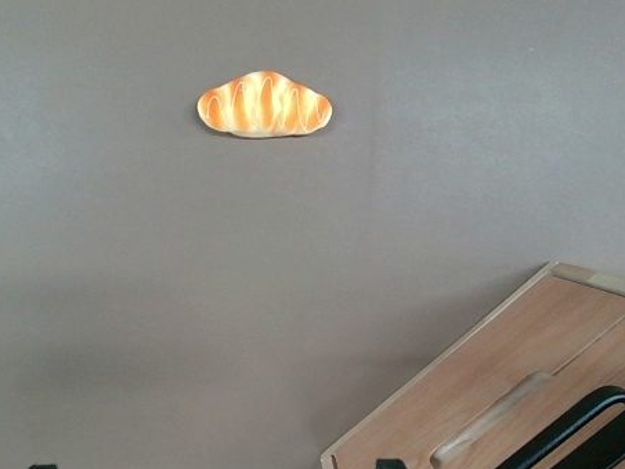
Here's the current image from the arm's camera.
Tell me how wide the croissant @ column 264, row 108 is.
61 millimeters
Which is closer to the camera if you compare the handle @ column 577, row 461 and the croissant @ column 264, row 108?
the handle
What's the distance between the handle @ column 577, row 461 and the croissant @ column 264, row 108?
376 millimeters
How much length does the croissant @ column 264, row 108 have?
129 millimeters
